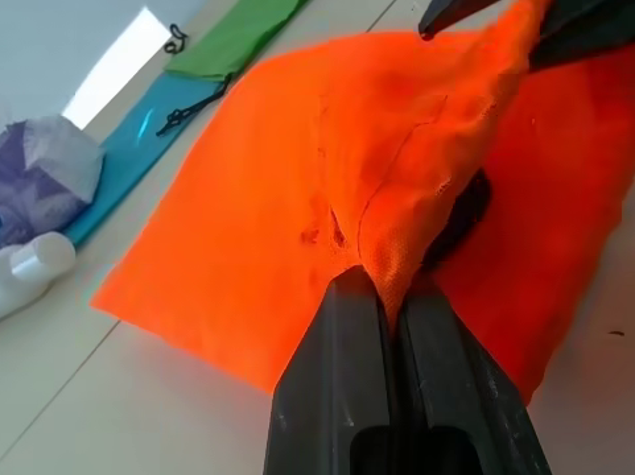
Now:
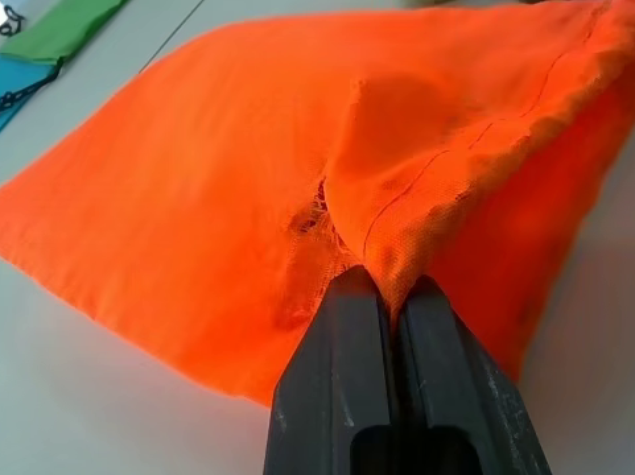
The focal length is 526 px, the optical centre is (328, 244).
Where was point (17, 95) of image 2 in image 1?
[185, 112]
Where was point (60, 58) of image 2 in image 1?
[228, 74]
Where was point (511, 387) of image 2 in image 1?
on the gripper
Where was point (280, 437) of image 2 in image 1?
on the gripper
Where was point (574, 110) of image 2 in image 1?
moved
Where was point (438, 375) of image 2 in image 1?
on the gripper
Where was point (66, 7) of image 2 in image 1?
[230, 23]
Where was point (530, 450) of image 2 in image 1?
on the gripper
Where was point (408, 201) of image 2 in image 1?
moved
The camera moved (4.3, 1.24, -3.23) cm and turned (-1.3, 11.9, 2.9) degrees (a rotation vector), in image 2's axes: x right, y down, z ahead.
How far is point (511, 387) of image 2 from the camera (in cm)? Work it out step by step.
Match in image 1: it moves with the camera, so can't triangulate
Depth: about 6.8 cm
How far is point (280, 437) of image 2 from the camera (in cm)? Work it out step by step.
Match in image 1: it moves with the camera, so can't triangulate
Depth: about 6.0 cm
